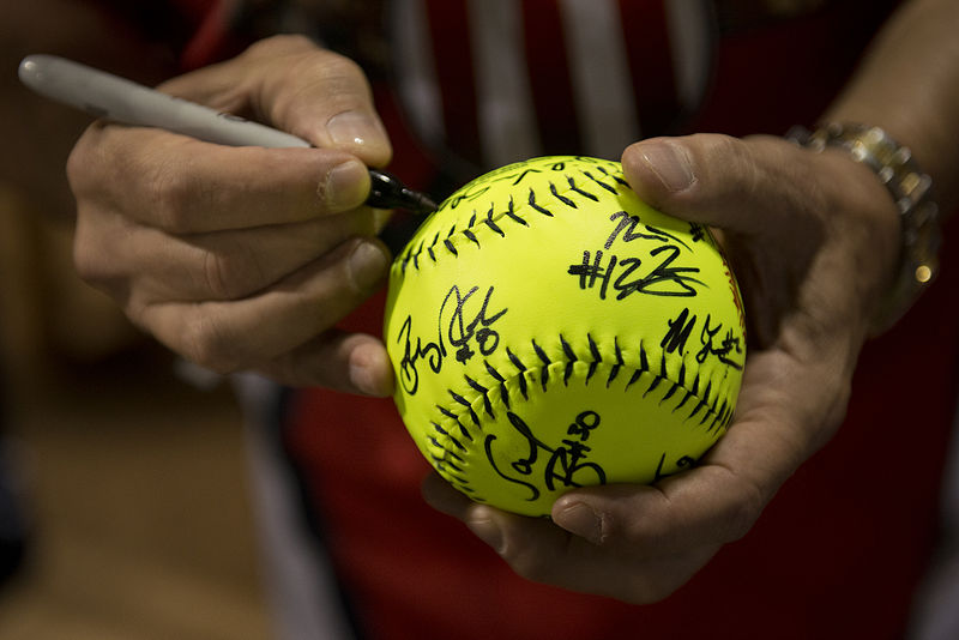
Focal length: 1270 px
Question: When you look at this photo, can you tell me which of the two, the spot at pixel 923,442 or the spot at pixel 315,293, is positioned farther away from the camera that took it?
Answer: the spot at pixel 923,442

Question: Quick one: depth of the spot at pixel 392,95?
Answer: 430 mm

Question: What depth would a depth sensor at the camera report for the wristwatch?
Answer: 374 mm

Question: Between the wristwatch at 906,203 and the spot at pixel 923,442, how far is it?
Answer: 139 mm

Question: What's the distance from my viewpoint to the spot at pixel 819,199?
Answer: 351 mm

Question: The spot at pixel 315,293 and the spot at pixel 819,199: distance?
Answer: 141 mm

